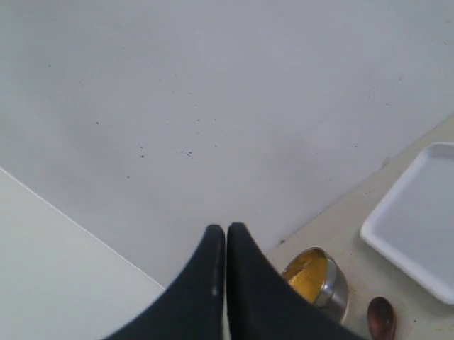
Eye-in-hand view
(1) Need the vertical delta between the gripper's pointing axis and the spoon in tool coordinates. (in millimetres) Return JSON. Use signs: + is down.
Solution: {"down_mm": 257}
(2) Tell me how much farther the gripper must advance to line up with the spoon. (in millimetres) Return JSON.
Solution: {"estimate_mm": 218}
(3) How far sideways must you move the gripper to be aligned with the spoon, in millimetres? Return JSON. Count left as positive.
Solution: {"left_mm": -187}
